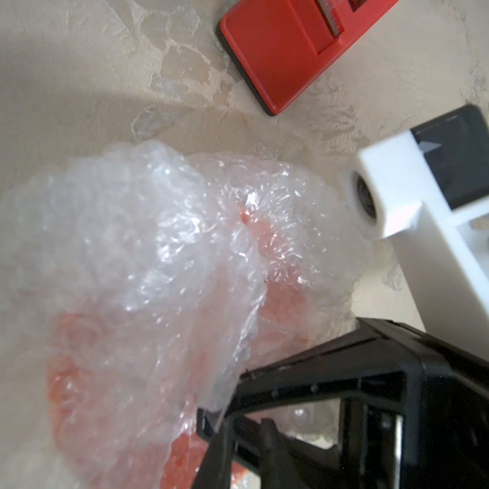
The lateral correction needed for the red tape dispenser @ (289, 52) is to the right.
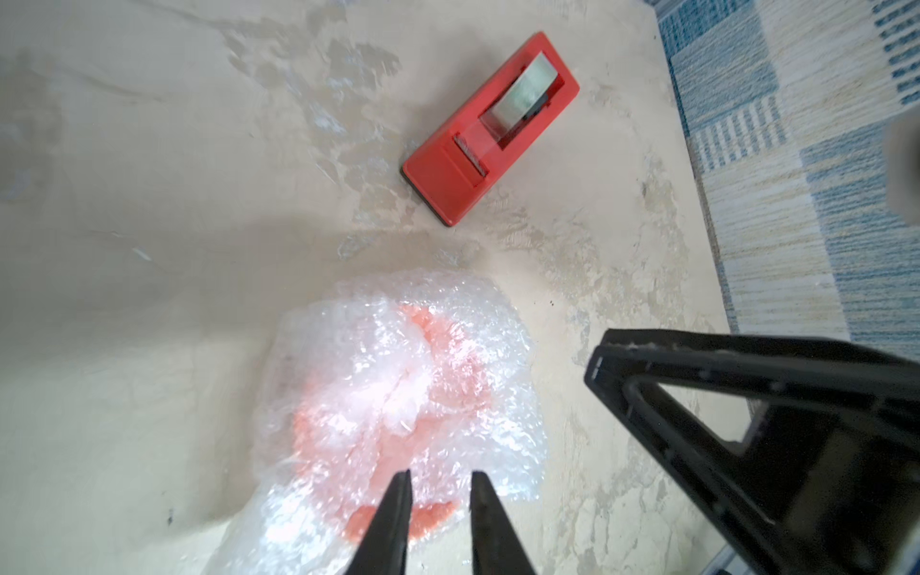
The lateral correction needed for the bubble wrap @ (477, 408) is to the right.
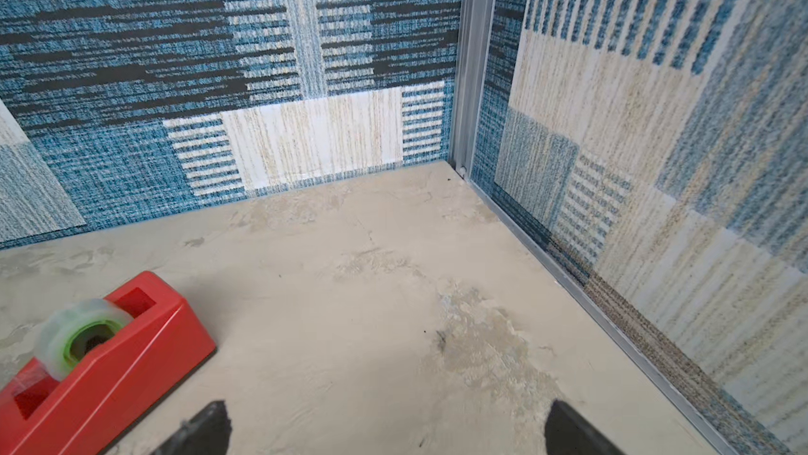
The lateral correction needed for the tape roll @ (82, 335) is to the left.
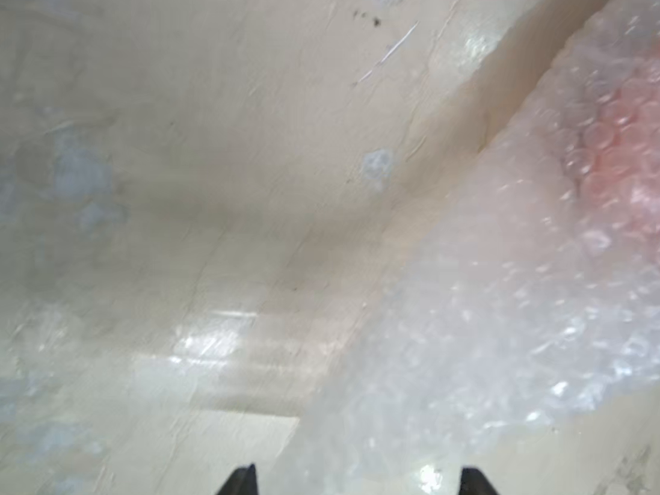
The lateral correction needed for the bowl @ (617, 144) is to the right.
